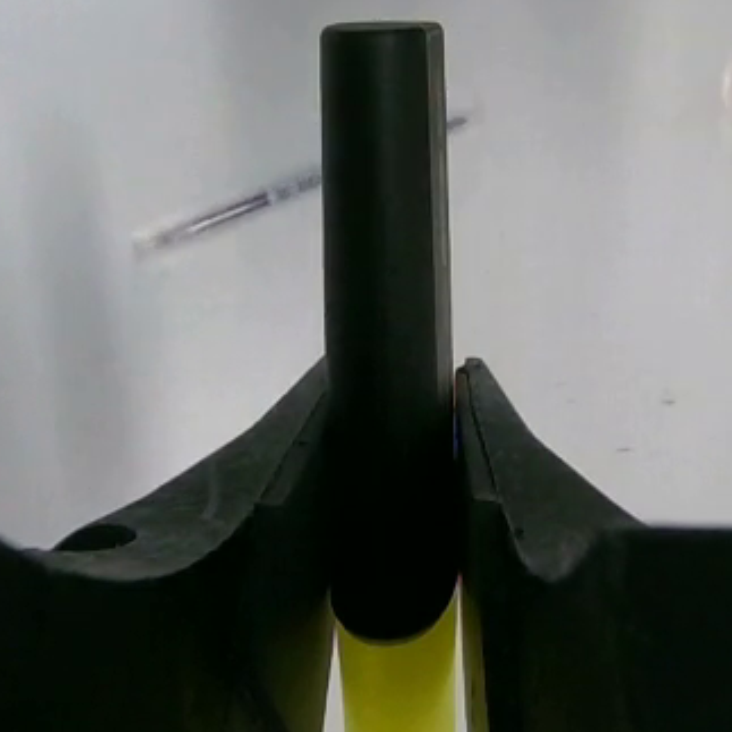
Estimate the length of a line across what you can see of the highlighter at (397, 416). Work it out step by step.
Physical size ≈ 1.6 cm
Edges: (326, 418), (451, 415)
Apparent size = sqrt((451 - 326)^2 + (418 - 415)^2) = 125 px
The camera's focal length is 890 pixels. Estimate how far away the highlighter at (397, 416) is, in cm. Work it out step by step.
Distance from the camera = focal length * physical size / apparent size = 890 * 1.6 / 125 = 11.4 cm
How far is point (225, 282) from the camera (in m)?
0.357
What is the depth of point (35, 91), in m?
0.308
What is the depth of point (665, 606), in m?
0.033
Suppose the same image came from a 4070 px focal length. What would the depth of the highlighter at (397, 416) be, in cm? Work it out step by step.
Distance from the camera = focal length * physical size / apparent size = 4070 * 1.6 / 125 = 52.1 cm
